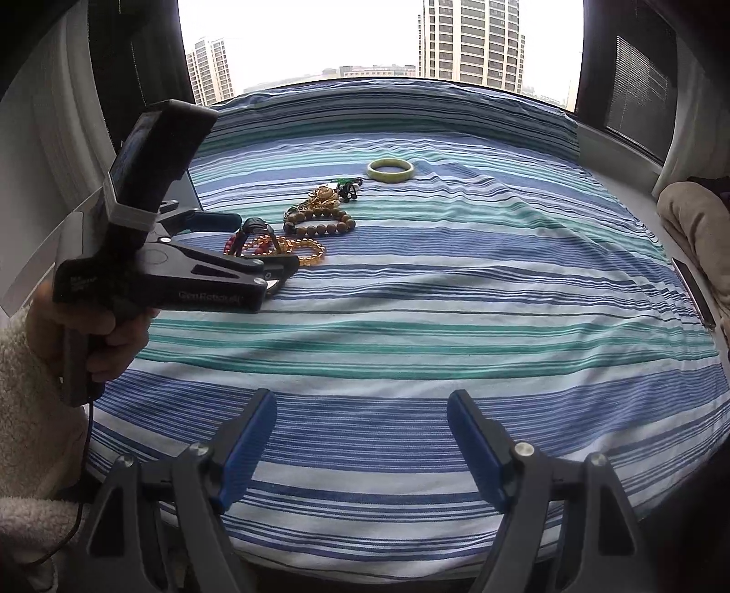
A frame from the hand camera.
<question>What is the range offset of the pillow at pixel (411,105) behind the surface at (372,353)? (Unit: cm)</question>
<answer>30.3 cm</answer>
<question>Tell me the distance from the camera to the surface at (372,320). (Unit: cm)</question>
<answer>21.5 cm</answer>
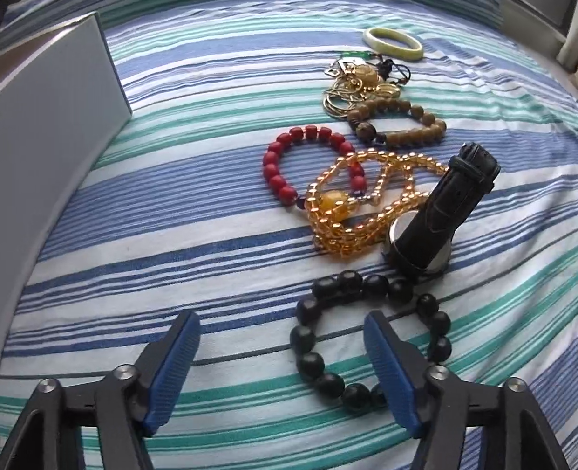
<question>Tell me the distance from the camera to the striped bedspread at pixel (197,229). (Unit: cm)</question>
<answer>14.0 cm</answer>
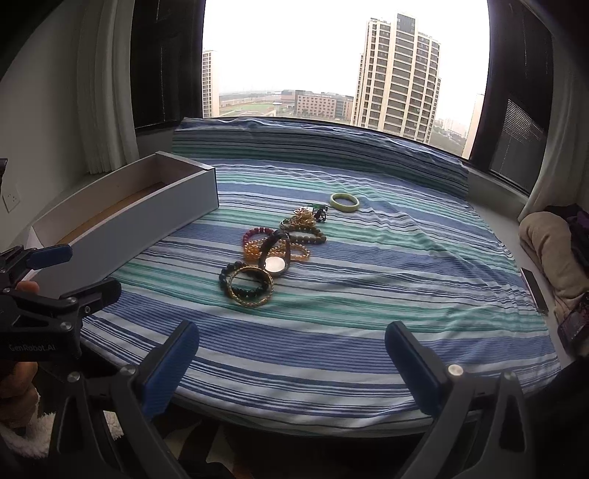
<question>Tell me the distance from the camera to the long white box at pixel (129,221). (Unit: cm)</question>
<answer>31.7 cm</answer>
